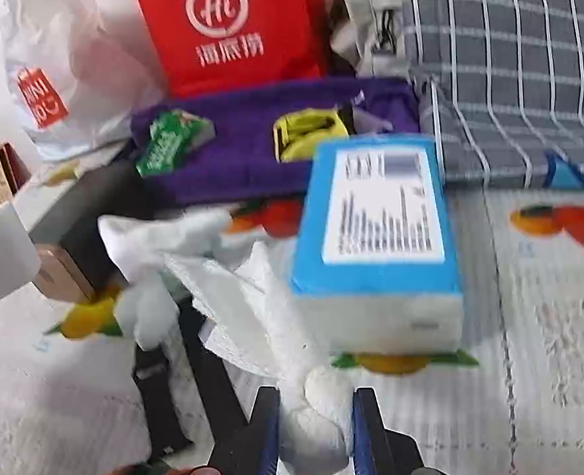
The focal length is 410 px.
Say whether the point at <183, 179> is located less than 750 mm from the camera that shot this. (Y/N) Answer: Y
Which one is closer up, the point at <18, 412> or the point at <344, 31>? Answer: the point at <18, 412>
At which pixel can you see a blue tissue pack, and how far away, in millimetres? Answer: <374, 242>, 216 mm
